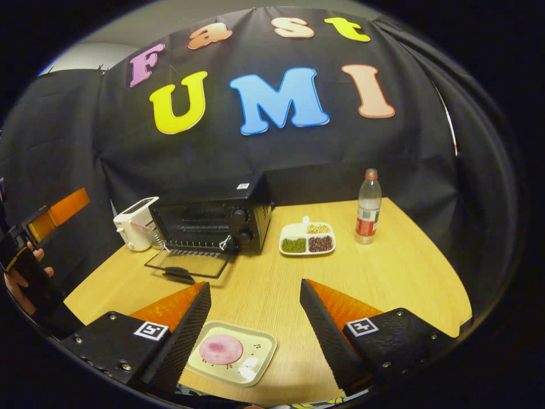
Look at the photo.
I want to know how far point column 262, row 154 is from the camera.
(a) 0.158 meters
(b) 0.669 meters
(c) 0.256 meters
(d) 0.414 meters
b
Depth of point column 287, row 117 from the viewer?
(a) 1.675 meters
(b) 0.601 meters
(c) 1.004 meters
b
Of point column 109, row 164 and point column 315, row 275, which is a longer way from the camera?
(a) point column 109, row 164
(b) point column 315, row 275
a
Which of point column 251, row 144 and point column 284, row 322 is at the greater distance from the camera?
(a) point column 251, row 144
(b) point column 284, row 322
a
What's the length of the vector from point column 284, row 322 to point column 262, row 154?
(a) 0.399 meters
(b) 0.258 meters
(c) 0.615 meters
c
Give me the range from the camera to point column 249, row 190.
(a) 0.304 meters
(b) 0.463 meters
b
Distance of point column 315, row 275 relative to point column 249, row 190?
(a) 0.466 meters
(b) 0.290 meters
b
